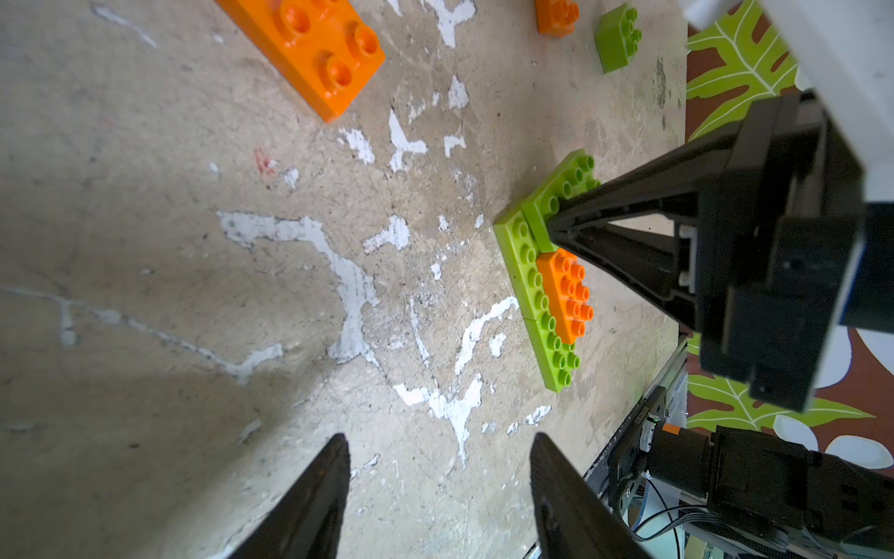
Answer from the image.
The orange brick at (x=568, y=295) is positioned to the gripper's right.
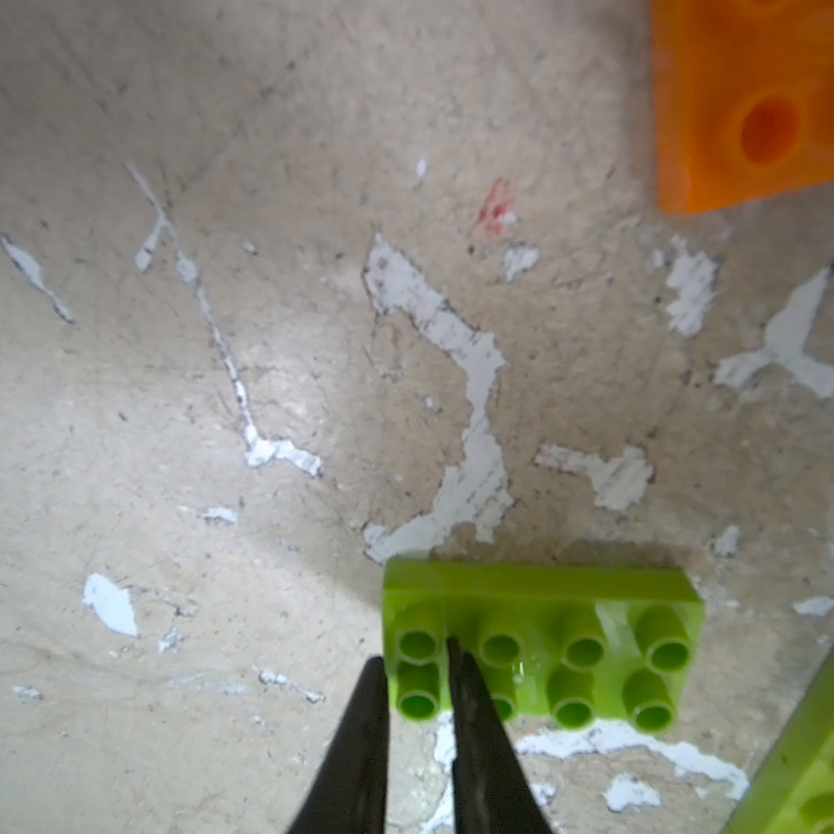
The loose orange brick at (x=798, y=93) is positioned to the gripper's right.
